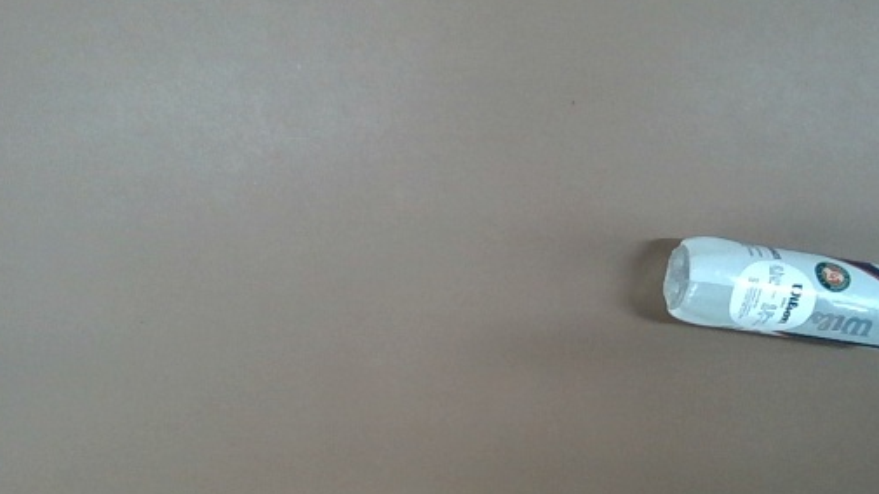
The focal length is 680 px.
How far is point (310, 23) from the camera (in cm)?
57.4
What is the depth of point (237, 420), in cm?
64.0
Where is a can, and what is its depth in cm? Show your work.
Pixel: (740, 286)
Endpoints: (797, 335), (810, 254)
Size in the image = √((810 − 797)² + (335 − 254)²) = 82 px
Real size ≈ 6.8 cm
Depth = focal length × real size ÷ size in the image = 680 × 6.8 ÷ 82 = 56.4 cm
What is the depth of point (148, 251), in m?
0.61
